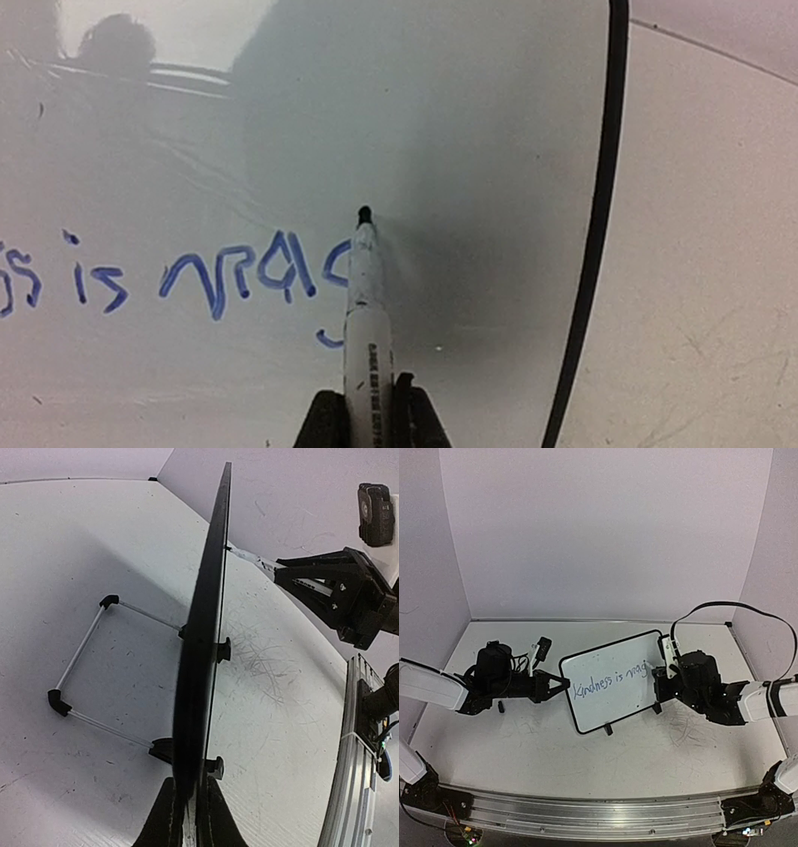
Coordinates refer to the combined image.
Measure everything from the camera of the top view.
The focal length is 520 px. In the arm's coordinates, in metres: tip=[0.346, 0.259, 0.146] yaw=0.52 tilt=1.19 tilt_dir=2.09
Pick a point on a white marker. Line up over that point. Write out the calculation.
White marker: at (367, 316)
Where the gripper would land: (378, 412)
Gap right in the image ≈ -0.003 m
Gap up in the image ≈ 0.019 m
Image right, in the arm's axes = (cos(yaw), sin(yaw)) = (cos(0.52), sin(0.52)) = (0.868, 0.497)
Image up, in the arm's axes = (-sin(yaw), cos(yaw)) = (-0.497, 0.868)
Move = gap right · image right + gap up · image up = -0.003 · (0.868, 0.497) + 0.019 · (-0.497, 0.868) = (-0.012, 0.015) m
Goal = tip + move = (0.346, 0.259) + (-0.012, 0.015) = (0.334, 0.274) m
Length of the move = √((-0.012)² + 0.015²) = 0.019 m
Lined up to begin with (within 0.02 m)? 0.019 < 0.02, so yes
